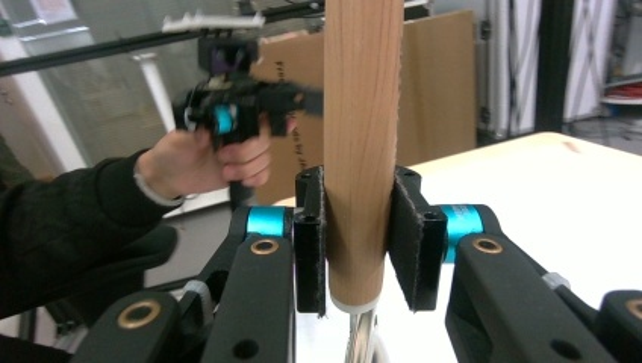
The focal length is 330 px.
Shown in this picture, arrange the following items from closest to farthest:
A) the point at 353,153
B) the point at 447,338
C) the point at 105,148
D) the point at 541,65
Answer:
the point at 353,153
the point at 447,338
the point at 541,65
the point at 105,148

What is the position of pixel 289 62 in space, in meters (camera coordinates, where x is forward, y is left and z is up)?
(1.787, 0.167, 0.644)

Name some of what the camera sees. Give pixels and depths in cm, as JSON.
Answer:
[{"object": "black sleeve", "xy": [67, 220], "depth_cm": 34.8}]

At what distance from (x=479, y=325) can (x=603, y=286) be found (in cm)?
32.1

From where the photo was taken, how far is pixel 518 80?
1432 millimetres

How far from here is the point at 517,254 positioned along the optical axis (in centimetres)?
6.6

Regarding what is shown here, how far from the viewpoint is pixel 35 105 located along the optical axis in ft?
6.272

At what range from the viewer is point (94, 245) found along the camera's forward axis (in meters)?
0.368

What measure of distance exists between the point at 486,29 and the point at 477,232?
227.1 centimetres

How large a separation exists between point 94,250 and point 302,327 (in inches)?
9.96

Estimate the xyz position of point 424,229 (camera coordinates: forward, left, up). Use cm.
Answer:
(7.3, -2.3, -1.1)

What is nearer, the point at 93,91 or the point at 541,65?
the point at 541,65

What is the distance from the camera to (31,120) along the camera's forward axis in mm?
1910

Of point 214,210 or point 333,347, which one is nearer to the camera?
point 333,347

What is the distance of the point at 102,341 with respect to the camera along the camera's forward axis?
0.160ft

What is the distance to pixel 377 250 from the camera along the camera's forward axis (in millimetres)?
93

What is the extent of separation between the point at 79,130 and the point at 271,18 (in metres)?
1.639

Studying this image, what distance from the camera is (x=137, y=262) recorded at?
41.1 cm
